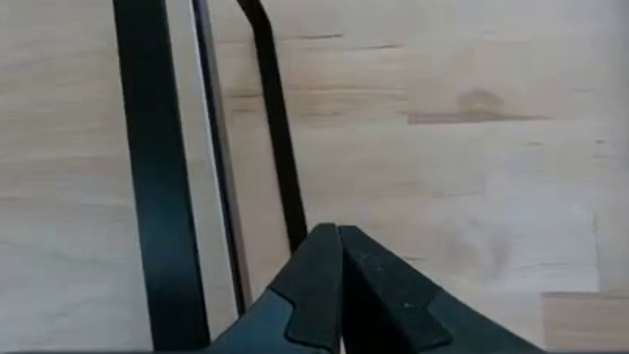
I'd like the distance from the camera to pixel column 457, row 216.
Answer: approx. 27.0 cm
So how far away from us is pixel column 600, row 257 in this picture?
Answer: approx. 26.4 cm
Camera distance of pixel column 393, row 187?
Answer: approx. 27.3 cm
Which is farther out, pixel column 326, row 215 or pixel column 393, row 290?
Answer: pixel column 326, row 215
How far off is pixel column 393, row 187 from pixel column 524, row 168?
Answer: approx. 6.9 cm
